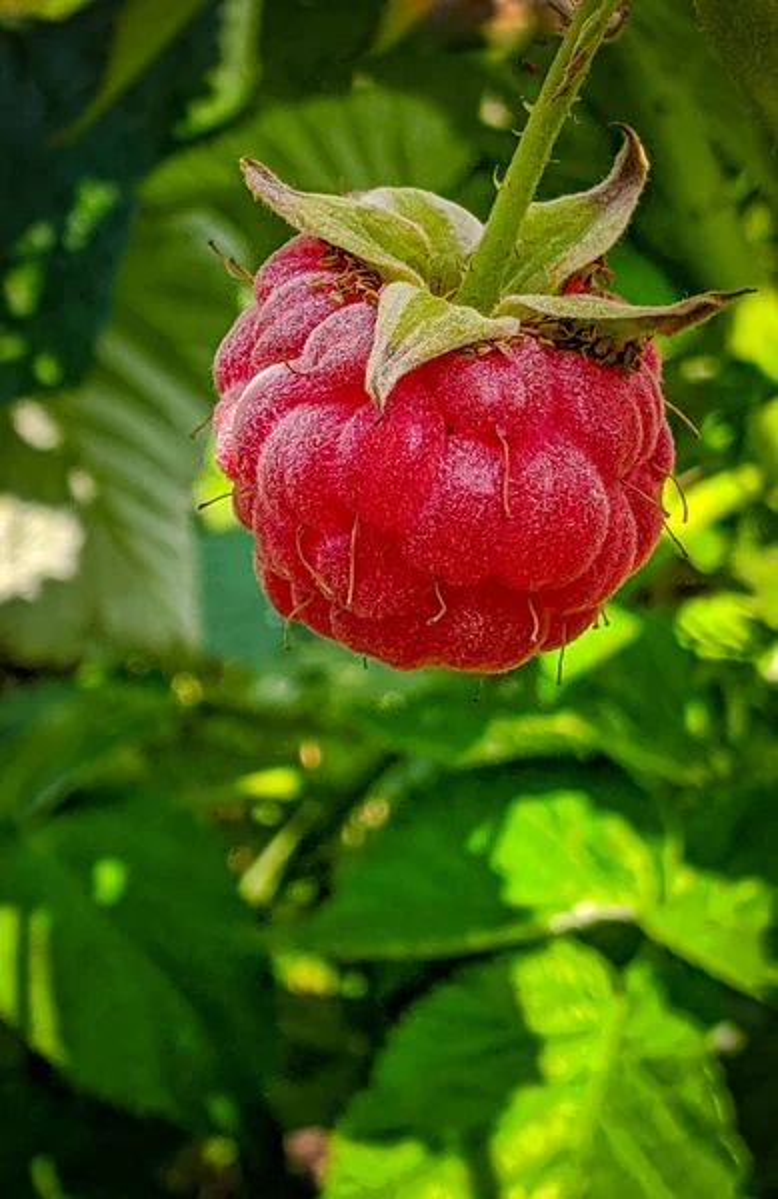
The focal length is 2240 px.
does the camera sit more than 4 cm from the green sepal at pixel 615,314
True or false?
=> True.
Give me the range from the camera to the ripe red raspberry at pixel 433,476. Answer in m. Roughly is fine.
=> Depth: 0.09 m.
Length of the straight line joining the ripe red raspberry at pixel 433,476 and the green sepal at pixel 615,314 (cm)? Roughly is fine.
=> My estimate is 1 cm.
